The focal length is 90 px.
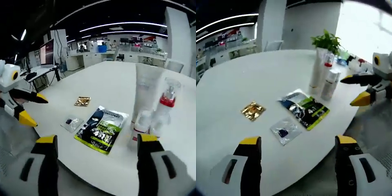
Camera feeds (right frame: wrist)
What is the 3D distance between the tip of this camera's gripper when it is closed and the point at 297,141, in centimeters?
9.7

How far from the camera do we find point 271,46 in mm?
1093

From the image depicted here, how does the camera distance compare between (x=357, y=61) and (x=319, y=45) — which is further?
(x=319, y=45)

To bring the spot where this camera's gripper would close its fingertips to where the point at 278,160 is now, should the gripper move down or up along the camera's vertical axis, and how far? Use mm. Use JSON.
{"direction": "down", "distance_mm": 88}

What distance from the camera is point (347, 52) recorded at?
1.253 m

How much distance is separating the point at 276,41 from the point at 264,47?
4.758ft

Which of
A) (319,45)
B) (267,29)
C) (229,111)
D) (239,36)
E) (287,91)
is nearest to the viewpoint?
(229,111)

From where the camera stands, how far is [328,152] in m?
0.178

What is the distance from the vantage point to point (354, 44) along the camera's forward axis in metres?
1.435

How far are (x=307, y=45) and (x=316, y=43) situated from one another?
1.859 meters

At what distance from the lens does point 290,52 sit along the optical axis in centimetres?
102.5

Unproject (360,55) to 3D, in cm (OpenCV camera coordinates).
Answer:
(159.8, -105.9, 145.6)

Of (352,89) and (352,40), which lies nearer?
(352,89)

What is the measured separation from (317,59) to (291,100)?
0.562ft

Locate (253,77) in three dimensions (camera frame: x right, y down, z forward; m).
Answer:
(-0.221, -0.114, 0.429)

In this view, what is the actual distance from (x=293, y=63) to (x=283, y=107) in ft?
1.598

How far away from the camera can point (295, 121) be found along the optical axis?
0.248m

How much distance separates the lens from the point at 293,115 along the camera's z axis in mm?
267

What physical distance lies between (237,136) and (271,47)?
127.8 centimetres

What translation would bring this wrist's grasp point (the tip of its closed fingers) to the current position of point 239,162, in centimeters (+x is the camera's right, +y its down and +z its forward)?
(-4.8, 0.2, -7.4)

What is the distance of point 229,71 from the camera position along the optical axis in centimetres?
49.6

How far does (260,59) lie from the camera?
0.717 m

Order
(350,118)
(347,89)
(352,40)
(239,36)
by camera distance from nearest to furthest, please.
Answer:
(350,118), (347,89), (352,40), (239,36)

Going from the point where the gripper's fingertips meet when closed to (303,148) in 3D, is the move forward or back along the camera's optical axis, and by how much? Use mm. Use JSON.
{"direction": "forward", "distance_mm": 65}

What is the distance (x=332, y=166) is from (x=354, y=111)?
0.800 feet

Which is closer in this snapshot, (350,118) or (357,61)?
(350,118)

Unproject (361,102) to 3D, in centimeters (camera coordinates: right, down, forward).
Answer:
(14.0, 0.8, 13.9)
